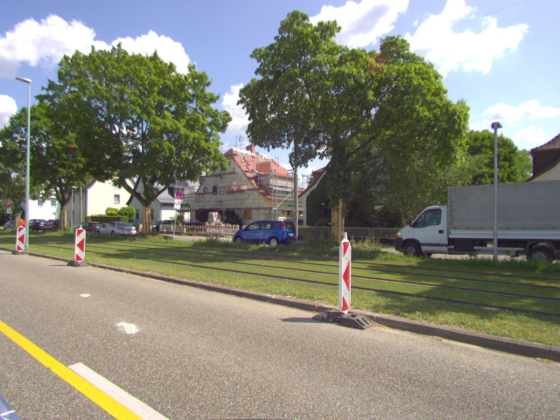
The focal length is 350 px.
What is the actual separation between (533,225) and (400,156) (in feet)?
16.1

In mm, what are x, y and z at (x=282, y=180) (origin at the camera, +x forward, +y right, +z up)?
(40173, 253, 3255)

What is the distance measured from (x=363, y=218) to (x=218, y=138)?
42.5ft

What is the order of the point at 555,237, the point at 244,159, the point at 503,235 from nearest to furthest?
the point at 555,237 < the point at 503,235 < the point at 244,159

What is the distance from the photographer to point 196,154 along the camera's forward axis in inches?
1110

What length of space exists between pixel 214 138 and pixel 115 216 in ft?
95.3

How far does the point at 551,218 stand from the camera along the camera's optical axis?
11933 millimetres

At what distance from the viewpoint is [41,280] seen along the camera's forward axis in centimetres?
796

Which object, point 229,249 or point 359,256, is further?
point 229,249

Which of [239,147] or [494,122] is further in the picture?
[239,147]

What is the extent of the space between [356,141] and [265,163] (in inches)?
929

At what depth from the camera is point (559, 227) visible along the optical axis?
11798 millimetres

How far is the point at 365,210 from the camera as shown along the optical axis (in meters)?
25.7

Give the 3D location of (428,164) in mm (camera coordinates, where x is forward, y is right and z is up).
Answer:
(24570, 10041, 3020)

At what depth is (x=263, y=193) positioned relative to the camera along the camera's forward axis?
124 feet

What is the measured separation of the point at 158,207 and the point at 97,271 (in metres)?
40.2

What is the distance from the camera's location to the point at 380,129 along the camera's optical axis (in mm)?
14461

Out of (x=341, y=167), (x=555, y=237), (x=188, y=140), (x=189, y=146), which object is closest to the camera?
(x=555, y=237)

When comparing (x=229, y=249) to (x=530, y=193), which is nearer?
(x=530, y=193)

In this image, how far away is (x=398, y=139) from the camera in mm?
14642

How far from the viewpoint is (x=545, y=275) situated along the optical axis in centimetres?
993

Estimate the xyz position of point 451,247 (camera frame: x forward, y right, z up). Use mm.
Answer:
(13647, 6441, -1384)

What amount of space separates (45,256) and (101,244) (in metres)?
9.57
